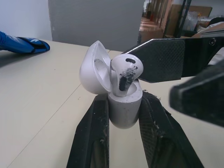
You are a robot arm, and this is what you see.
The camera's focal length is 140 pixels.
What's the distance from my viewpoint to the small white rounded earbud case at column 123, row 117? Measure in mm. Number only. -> 79
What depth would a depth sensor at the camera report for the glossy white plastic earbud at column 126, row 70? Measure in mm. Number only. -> 69
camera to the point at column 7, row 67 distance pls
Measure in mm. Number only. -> 402
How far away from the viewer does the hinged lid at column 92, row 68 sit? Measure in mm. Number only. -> 70
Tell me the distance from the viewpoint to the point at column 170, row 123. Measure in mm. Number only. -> 64
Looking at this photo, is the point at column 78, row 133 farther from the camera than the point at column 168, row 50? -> No
